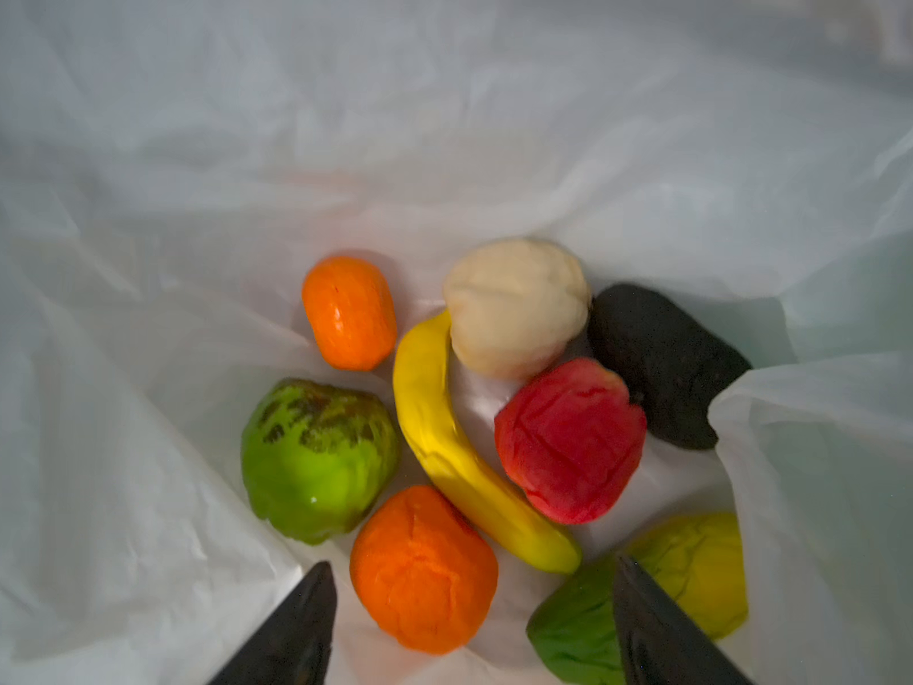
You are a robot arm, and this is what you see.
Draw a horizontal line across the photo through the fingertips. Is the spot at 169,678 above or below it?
In the photo, the spot at 169,678 is below the fingertips.
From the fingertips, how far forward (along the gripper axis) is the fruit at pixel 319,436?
9 centimetres.
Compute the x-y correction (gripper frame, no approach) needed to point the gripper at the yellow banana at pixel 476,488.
Right 1 centimetre / down 7 centimetres.
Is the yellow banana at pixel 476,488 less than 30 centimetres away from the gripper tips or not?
Yes.
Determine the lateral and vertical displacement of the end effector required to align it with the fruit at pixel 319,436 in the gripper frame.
The gripper should go 7 centimetres left and 3 centimetres down.
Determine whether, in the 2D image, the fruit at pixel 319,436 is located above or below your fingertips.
The fruit at pixel 319,436 appears above the fingertips in the 2D image.
